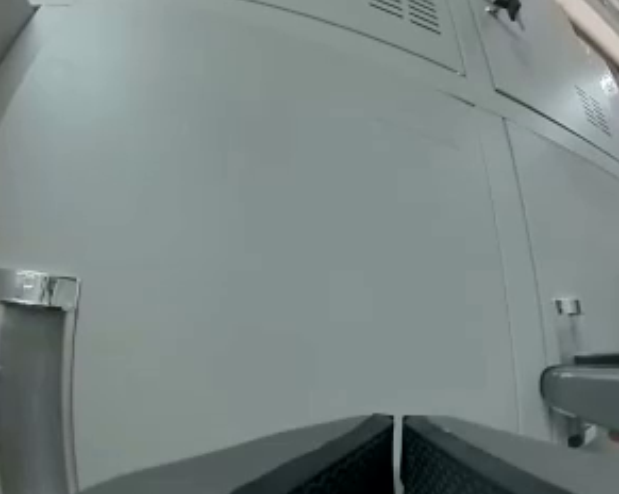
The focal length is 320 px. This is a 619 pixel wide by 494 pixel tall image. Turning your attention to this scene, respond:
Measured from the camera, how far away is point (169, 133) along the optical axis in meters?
0.141

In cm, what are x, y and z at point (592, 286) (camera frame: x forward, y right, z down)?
(18.8, 22.0, 3.1)

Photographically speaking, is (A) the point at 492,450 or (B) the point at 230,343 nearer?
(A) the point at 492,450

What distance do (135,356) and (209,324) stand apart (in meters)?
0.029

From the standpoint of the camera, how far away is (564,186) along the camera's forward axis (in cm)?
21.5

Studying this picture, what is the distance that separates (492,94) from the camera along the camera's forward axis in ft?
0.724

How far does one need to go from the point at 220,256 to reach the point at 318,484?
0.089 metres

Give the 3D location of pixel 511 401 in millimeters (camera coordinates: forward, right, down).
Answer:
(143, 108, 88)

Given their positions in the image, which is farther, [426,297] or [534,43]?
[534,43]

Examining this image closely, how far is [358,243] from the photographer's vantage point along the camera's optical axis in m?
0.148

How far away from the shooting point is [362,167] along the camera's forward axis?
162 millimetres

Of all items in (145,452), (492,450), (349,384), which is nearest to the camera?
(492,450)

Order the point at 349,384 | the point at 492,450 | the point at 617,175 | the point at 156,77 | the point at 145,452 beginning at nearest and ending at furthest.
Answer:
the point at 492,450
the point at 145,452
the point at 349,384
the point at 156,77
the point at 617,175

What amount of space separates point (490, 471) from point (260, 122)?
163 millimetres

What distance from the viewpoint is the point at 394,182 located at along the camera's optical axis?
0.540ft

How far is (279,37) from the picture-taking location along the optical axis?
0.176 metres

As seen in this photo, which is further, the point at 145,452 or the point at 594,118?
the point at 594,118

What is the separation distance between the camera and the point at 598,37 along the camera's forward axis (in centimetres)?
255.8

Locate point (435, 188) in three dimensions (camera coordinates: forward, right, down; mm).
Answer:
(172, 70, -34)

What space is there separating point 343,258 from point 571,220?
0.205 m

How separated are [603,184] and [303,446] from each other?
36.3cm

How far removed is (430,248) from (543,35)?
0.405 meters

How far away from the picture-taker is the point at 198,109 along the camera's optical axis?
148mm
